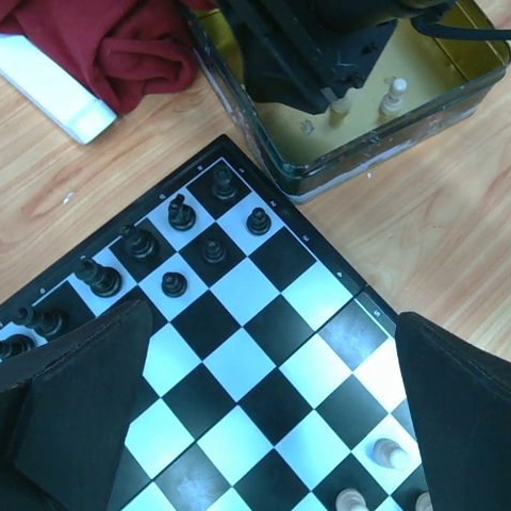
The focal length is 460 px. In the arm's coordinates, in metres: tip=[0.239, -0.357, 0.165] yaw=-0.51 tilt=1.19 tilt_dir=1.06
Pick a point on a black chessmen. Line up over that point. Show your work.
Black chessmen: pixel (100, 277)
Going straight down, the gripper lands at: (271, 360)
Error right in the picture ≈ -0.104 m
Error up in the picture ≈ 0.045 m
Picture right, in the arm's axes = (cos(yaw), sin(yaw)) = (cos(-0.51), sin(-0.51)) = (0.873, -0.488)
Picture up, in the arm's axes = (-sin(yaw), cos(yaw)) = (0.488, 0.873)
Move = error right * picture right + error up * picture up = -0.104 * (0.873, -0.488) + 0.045 * (0.488, 0.873) = (-0.069, 0.090) m
New position = tip + move = (0.239, -0.357) + (-0.069, 0.090) = (0.170, -0.267) m
Distance to move = sqrt((-0.069)^2 + 0.090^2) = 0.113 m
Lined up to begin with (within 0.02 m)? 0.113 >= 0.02, so no
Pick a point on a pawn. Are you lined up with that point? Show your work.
Pawn: pixel (172, 279)
Going straight down, the gripper lands at: (271, 360)
Error right in the picture ≈ -0.060 m
Error up in the picture ≈ 0.044 m
Picture right, in the arm's axes = (cos(yaw), sin(yaw)) = (cos(-0.51), sin(-0.51)) = (0.873, -0.488)
Picture up, in the arm's axes = (-sin(yaw), cos(yaw)) = (0.488, 0.873)
Move = error right * picture right + error up * picture up = -0.060 * (0.873, -0.488) + 0.044 * (0.488, 0.873) = (-0.031, 0.068) m
New position = tip + move = (0.239, -0.357) + (-0.031, 0.068) = (0.208, -0.289) m
Distance to move = sqrt((-0.031)^2 + 0.068^2) = 0.075 m
Lined up (within 0.02 m)? 0.075 >= 0.02, so no
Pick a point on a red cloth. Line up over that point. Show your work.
Red cloth: pixel (119, 42)
Going straight down, the gripper lands at: (271, 360)
Error right in the picture ≈ -0.100 m
Error up in the picture ≈ 0.188 m
Picture right, in the arm's axes = (cos(yaw), sin(yaw)) = (cos(-0.51), sin(-0.51)) = (0.873, -0.488)
Picture up, in the arm's axes = (-sin(yaw), cos(yaw)) = (0.488, 0.873)
Move = error right * picture right + error up * picture up = -0.100 * (0.873, -0.488) + 0.188 * (0.488, 0.873) = (0.004, 0.213) m
New position = tip + move = (0.239, -0.357) + (0.004, 0.213) = (0.243, -0.144) m
Distance to move = sqrt(0.004^2 + 0.213^2) = 0.213 m
Lined up to begin with (within 0.02 m)? 0.213 >= 0.02, so no
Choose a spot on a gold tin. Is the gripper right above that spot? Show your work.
Gold tin: pixel (297, 146)
Going straight down, the gripper lands at: (271, 360)
Error right in the picture ≈ 0.015 m
Error up in the picture ≈ 0.150 m
Picture right, in the arm's axes = (cos(yaw), sin(yaw)) = (cos(-0.51), sin(-0.51)) = (0.873, -0.488)
Picture up, in the arm's axes = (-sin(yaw), cos(yaw)) = (0.488, 0.873)
Move = error right * picture right + error up * picture up = 0.015 * (0.873, -0.488) + 0.150 * (0.488, 0.873) = (0.086, 0.124) m
New position = tip + move = (0.239, -0.357) + (0.086, 0.124) = (0.325, -0.233) m
Distance to move = sqrt(0.086^2 + 0.124^2) = 0.151 m
Lined up (within 0.02 m)? 0.151 >= 0.02, so no
